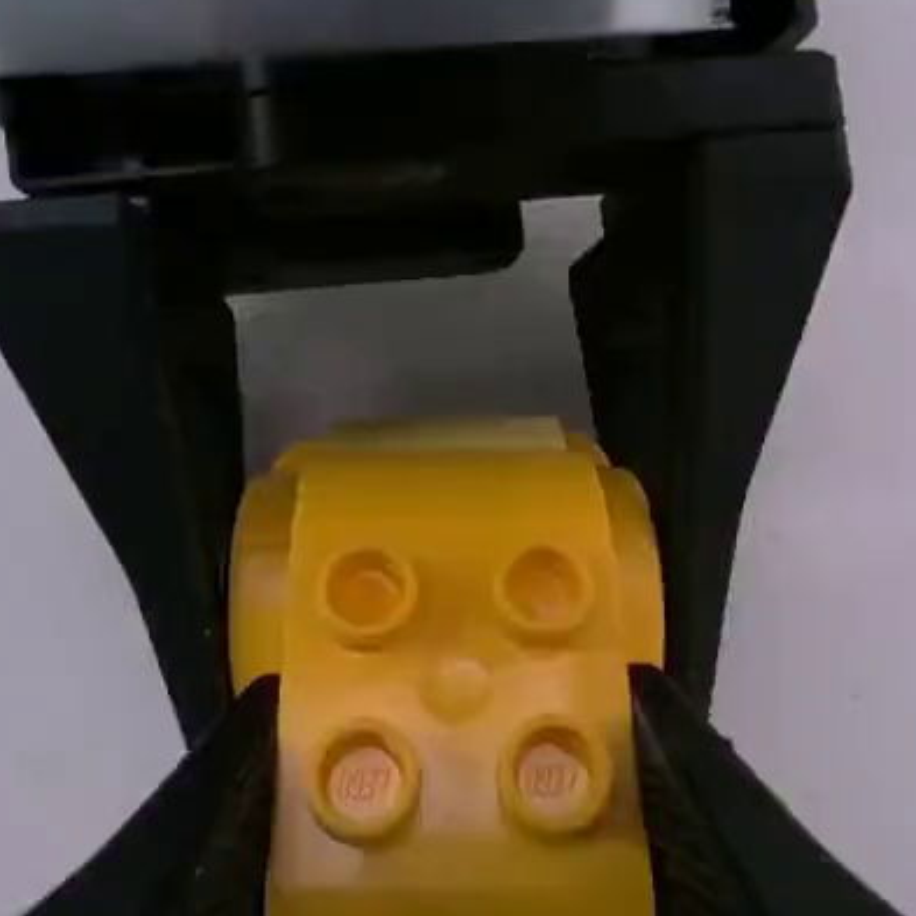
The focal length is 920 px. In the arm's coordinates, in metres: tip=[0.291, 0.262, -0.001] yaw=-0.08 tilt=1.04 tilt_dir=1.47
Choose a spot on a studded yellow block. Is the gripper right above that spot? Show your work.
Studded yellow block: at (444, 586)
Spot straight below the gripper: (466, 723)
Gap right in the picture ~ -0.002 m
Gap up in the picture ~ 0.010 m
Picture right, in the arm's axes = (cos(yaw), sin(yaw)) = (cos(-0.08), sin(-0.08)) = (0.997, -0.080)
Picture up, in the arm's axes = (-sin(yaw), cos(yaw)) = (0.080, 0.997)
Move = gap right * picture right + gap up * picture up = -0.002 * (0.997, -0.080) + 0.010 * (0.080, 0.997) = (-0.001, 0.010) m
Target = tip + move = (0.291, 0.262) + (-0.001, 0.010) = (0.290, 0.272) m
Distance to move = sqrt((-0.001)**2 + 0.010**2) = 0.010 m
Lined up (within 0.02 m)? 0.010 < 0.02, so yes
